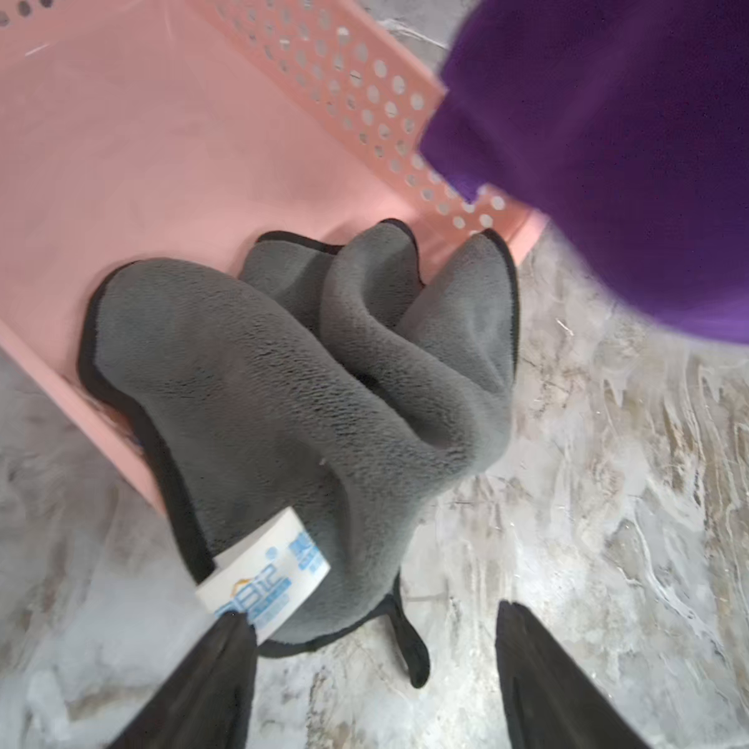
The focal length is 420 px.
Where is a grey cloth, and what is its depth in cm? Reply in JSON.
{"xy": [311, 383], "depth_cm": 15.5}
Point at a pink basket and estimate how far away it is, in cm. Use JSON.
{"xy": [49, 141], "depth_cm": 25.4}
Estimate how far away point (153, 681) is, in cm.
19.7
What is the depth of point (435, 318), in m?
0.18
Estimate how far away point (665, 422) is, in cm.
31.3
